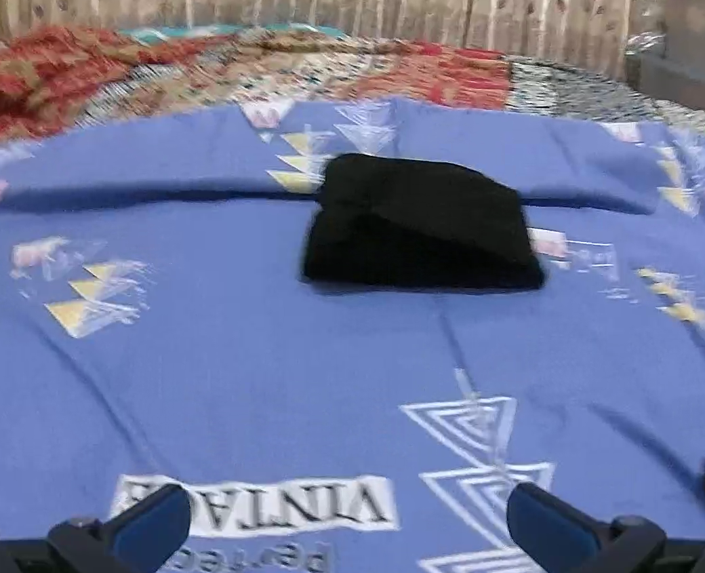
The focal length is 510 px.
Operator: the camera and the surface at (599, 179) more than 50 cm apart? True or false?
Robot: true
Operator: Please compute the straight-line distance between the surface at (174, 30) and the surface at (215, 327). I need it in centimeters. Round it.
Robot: 114 cm
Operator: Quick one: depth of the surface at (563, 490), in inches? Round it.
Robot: 10 in
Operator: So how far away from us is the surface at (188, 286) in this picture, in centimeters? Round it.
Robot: 45 cm
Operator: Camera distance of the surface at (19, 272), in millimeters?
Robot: 474 mm
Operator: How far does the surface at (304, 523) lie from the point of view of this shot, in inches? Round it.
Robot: 10 in
